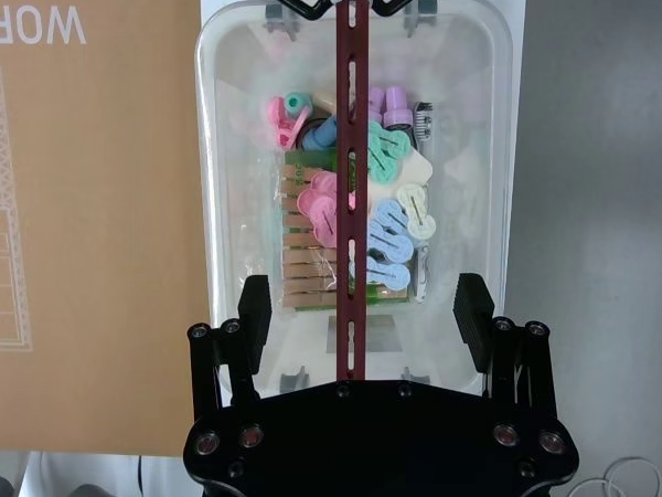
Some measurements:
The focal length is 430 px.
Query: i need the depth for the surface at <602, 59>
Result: around 0.963 meters
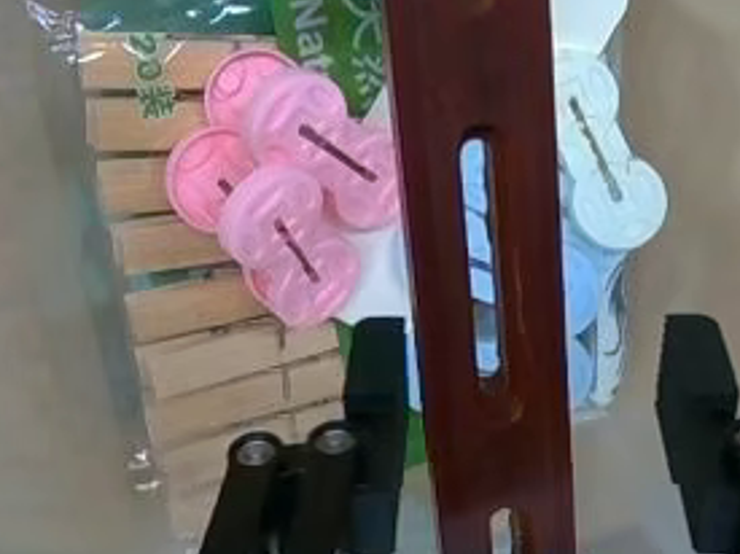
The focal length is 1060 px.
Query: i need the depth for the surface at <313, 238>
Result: around 0.253 meters
